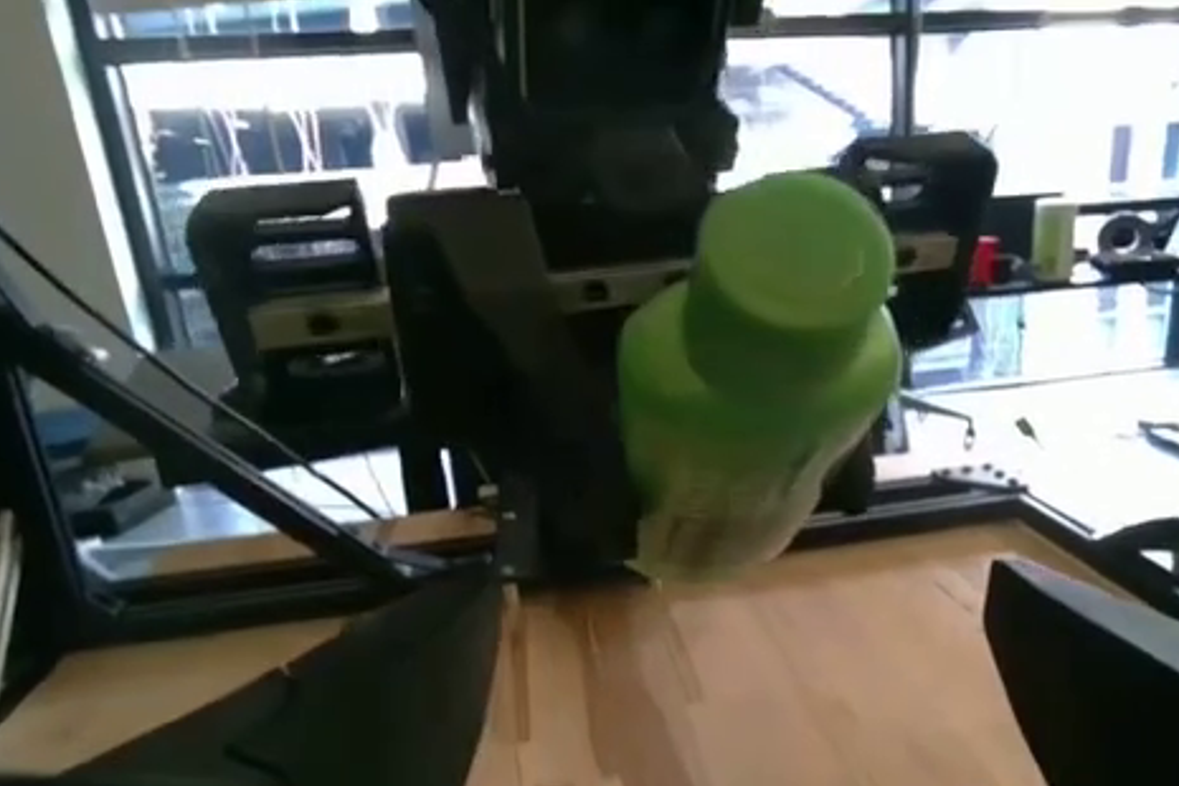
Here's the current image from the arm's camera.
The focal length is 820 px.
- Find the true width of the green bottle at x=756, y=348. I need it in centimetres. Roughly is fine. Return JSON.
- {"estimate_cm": 3}
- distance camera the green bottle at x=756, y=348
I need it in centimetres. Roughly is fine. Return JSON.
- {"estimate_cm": 9}
